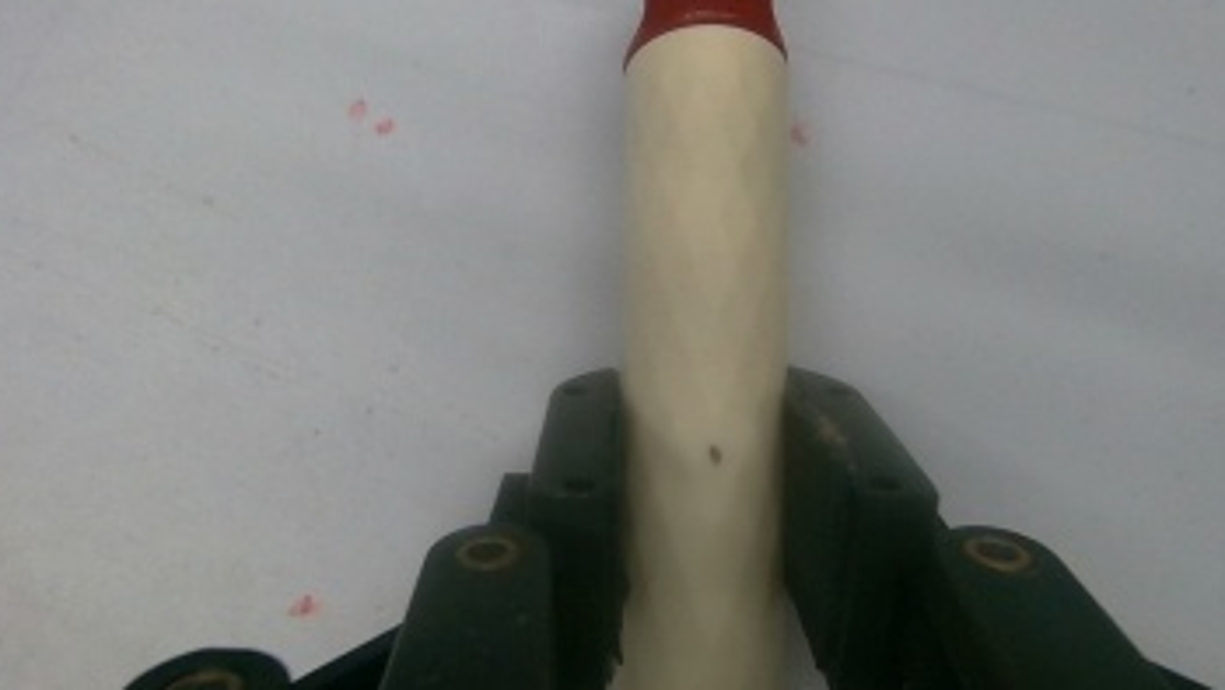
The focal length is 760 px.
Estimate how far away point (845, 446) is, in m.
0.078
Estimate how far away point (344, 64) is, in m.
0.133
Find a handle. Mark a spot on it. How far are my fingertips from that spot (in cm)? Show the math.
Where the fingertips would meet: at (695, 457), depth ≈ 11.2 cm
Handle: at (701, 257), depth ≈ 8.9 cm
Ahead = object depth − fingertip depth = 8.9 − 11.2 = -2.3 cm
Right of the fingertips ≈ -0.1 cm
Down from the fingertips ≈ -2.5 cm
Distance = √(ahead² + right² + down²) = √((-2.3)² + (-0.1)² + (-2.5)²) = 3.4 cm
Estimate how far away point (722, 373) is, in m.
0.087
